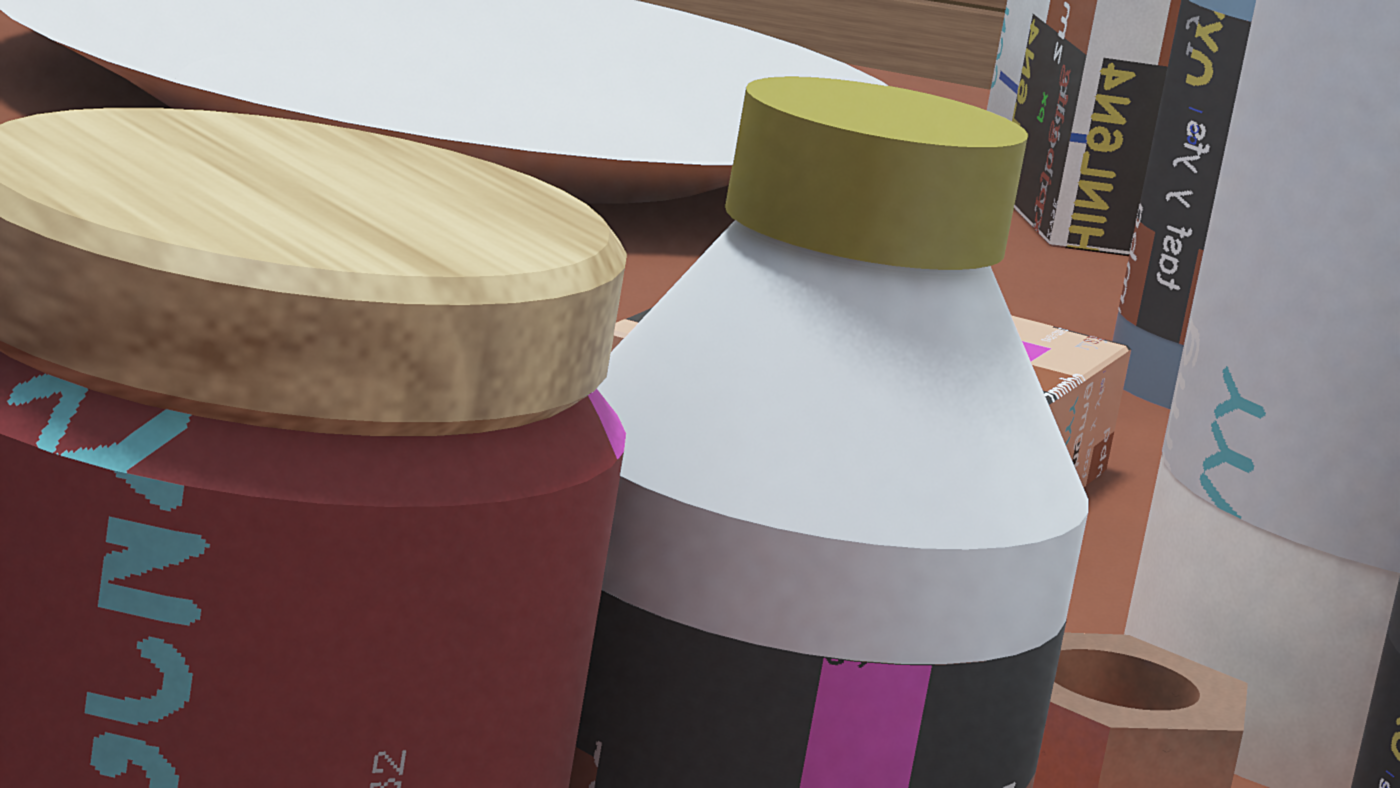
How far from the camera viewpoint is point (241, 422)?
12.06 inches

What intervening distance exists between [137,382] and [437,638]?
3.6cm

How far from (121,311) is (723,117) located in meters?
0.671

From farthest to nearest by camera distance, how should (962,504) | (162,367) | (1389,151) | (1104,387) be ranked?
(1104,387), (1389,151), (962,504), (162,367)

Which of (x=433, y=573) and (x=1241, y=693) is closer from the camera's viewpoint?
(x=433, y=573)

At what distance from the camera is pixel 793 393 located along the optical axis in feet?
1.145

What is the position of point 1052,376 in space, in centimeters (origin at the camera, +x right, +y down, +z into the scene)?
(6.8, -0.3, 66.6)

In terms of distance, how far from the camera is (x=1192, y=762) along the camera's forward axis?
0.509 meters

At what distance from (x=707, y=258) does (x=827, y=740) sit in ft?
0.174

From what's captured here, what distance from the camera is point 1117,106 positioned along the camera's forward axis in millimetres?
903

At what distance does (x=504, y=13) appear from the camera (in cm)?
102.7

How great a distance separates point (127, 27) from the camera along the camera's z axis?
3.082 feet

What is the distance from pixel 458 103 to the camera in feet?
3.101

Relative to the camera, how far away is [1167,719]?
0.509m

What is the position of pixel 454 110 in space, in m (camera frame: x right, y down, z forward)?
(-0.066, -0.077, 0.935)

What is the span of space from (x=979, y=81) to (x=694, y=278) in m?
1.554

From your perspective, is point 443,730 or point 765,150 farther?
point 765,150
